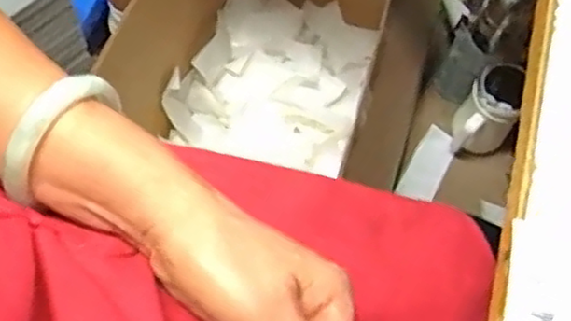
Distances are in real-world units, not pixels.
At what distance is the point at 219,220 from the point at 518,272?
0.137 meters

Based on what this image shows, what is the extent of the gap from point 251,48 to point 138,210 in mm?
887

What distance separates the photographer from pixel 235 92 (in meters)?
1.151

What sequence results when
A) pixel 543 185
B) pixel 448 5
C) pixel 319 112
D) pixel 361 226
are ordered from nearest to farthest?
pixel 543 185 → pixel 361 226 → pixel 448 5 → pixel 319 112

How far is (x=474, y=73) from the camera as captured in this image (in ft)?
3.120

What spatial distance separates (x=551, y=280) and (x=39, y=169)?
0.774ft

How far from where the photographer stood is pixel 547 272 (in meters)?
0.313

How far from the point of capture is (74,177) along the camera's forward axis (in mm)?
317

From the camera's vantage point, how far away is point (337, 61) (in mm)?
1221

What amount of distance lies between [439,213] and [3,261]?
0.258 m

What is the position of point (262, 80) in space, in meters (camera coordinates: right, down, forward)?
(-0.038, -0.132, 1.158)

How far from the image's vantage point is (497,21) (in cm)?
87.9

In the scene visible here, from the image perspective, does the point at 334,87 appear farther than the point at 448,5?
Yes

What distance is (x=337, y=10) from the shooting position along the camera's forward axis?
1.211m

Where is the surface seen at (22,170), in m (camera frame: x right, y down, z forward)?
(-0.117, 0.004, 0.314)

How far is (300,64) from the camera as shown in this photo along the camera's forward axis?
117.0 cm

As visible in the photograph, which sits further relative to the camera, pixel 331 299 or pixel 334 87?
pixel 334 87

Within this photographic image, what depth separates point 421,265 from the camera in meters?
0.417

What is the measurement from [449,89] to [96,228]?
0.759 metres

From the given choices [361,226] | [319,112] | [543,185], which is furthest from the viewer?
[319,112]

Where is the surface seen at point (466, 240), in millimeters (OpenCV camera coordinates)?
(110, 48, 419)

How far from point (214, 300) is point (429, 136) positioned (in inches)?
30.08

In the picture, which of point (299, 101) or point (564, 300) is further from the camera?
point (299, 101)
